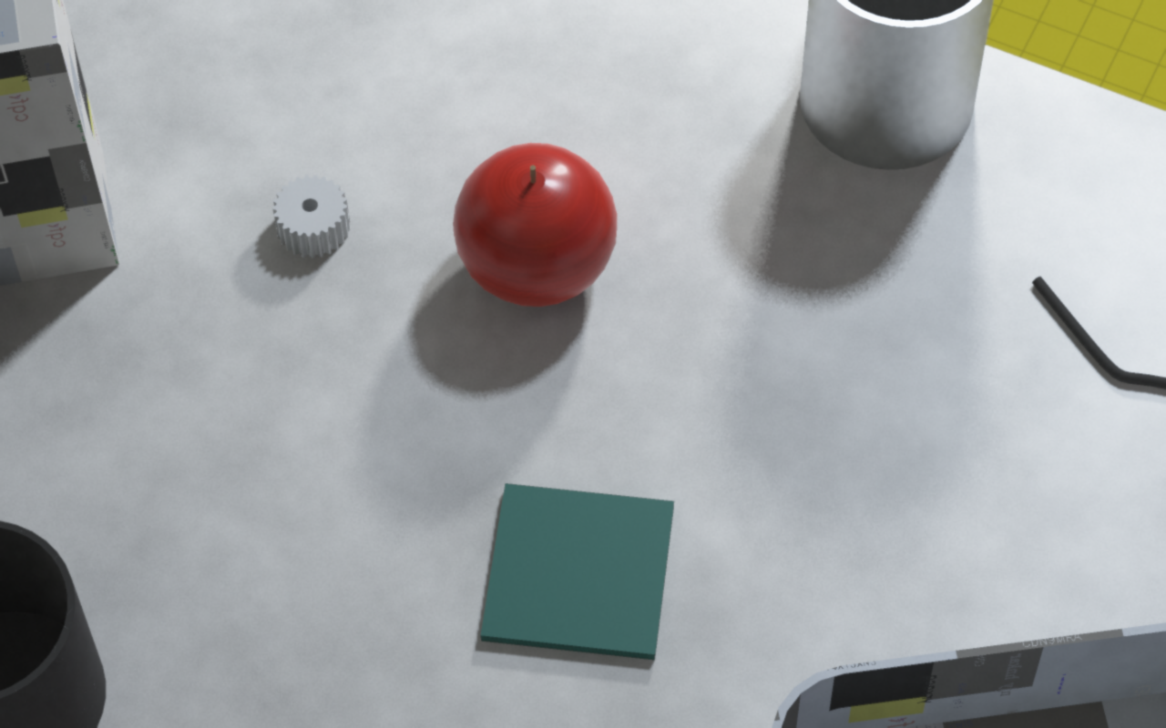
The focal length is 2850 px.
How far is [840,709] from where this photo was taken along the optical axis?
1.16m

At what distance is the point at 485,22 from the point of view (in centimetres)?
139.1

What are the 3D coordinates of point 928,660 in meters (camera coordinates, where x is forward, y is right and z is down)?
(1.138, 0.138, 0.118)

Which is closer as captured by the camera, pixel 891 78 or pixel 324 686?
pixel 324 686

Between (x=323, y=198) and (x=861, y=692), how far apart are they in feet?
1.15

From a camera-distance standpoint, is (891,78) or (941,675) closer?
(941,675)

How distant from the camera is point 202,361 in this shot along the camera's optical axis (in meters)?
1.29

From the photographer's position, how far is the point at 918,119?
1311 mm

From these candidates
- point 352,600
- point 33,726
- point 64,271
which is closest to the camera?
point 33,726

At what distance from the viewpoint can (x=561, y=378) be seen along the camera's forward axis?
1.28m

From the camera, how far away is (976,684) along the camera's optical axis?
3.814 feet

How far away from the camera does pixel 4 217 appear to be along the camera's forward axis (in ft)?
4.16

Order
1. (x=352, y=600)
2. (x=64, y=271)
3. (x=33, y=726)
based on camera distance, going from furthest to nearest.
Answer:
(x=64, y=271), (x=352, y=600), (x=33, y=726)

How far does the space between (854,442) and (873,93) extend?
0.16 metres

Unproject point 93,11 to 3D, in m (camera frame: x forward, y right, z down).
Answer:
(1.397, -0.240, -0.173)

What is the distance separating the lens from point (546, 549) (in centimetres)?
123.2

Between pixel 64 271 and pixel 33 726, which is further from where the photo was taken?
pixel 64 271

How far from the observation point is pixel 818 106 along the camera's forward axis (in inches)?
52.46

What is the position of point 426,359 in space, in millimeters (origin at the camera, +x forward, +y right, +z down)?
(1290, -71, -2)

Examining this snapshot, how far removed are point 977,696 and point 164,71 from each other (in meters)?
0.50

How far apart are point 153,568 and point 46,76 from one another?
21.7 cm

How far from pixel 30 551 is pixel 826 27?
1.385 ft

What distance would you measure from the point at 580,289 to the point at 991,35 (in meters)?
1.09
